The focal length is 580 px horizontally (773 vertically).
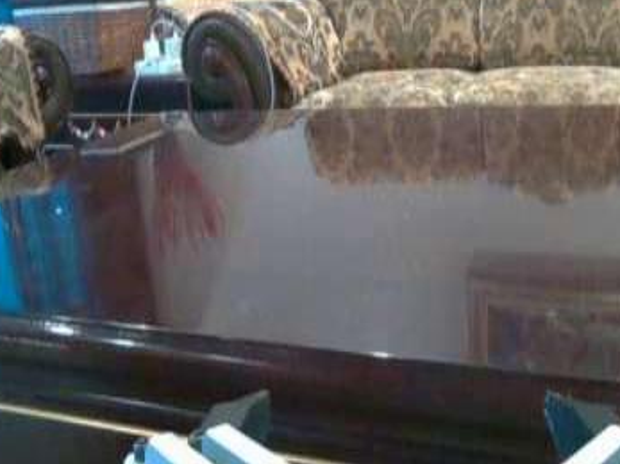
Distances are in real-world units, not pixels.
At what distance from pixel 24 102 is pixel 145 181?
800 millimetres

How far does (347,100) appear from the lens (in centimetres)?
174.2

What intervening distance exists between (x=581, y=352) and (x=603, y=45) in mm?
1760

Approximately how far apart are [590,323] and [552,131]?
23.30 inches

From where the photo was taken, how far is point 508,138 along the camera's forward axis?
0.958 metres

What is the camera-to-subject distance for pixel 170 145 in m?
1.196

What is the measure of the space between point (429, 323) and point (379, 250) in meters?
0.155

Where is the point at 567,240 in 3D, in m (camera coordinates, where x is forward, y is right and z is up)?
(0.589, 0.273, -0.006)

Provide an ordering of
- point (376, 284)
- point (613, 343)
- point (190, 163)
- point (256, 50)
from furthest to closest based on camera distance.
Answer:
point (256, 50) → point (190, 163) → point (376, 284) → point (613, 343)

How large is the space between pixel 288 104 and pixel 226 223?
1126 millimetres

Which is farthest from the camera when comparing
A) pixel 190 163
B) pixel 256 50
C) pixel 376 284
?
pixel 256 50

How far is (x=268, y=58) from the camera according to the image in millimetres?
1838

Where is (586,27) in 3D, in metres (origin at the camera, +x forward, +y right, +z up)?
(1.902, 0.958, 0.532)

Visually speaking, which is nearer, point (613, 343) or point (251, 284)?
point (613, 343)

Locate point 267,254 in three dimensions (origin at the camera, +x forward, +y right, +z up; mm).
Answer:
(652, -45, -18)

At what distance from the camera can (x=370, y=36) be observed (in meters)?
2.222

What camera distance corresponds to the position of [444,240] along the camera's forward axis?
63.4 cm

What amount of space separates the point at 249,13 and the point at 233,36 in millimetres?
91

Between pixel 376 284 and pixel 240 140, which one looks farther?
pixel 240 140

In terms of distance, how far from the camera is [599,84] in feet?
4.991

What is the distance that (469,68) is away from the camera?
2.095 m

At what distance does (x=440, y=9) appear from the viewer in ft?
6.936
